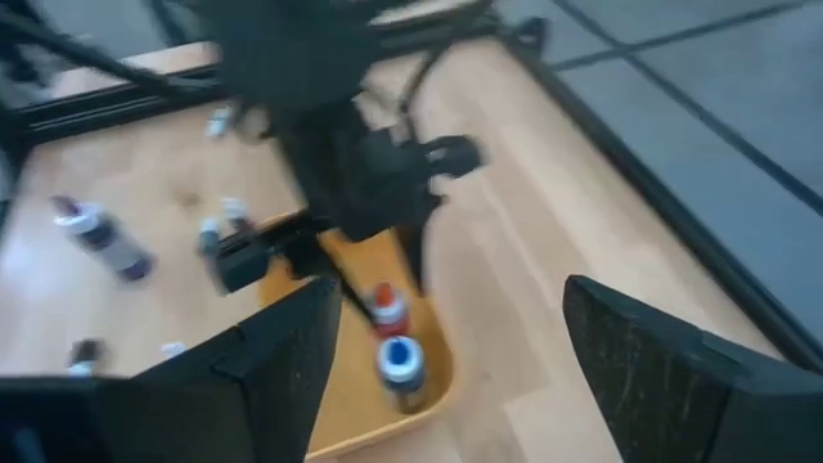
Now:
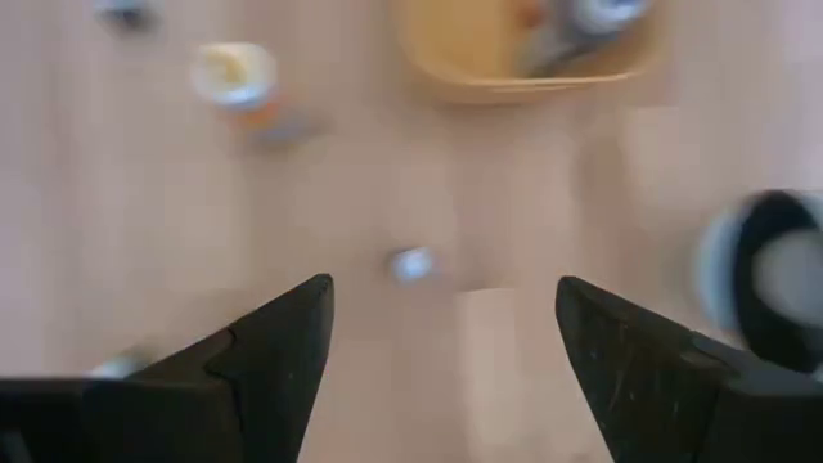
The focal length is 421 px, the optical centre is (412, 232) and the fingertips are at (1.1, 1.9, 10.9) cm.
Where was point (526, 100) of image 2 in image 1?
[409, 428]
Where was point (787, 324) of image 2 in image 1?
out of view
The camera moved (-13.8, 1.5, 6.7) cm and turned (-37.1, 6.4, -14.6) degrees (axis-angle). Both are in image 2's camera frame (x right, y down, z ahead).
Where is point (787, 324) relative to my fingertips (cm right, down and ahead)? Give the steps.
Match in image 1: out of view, so can't triangulate
Depth ≈ 22.9 cm
Right of the camera ≈ 20.7 cm
Down from the camera ≈ 5.1 cm
From the fingertips = (right, down, depth) - fingertips = (20.7, 5.1, 22.9) - (1.1, 1.9, 10.9) = (19.6, 3.2, 12.0) cm
Is that point where the fingertips would close? no
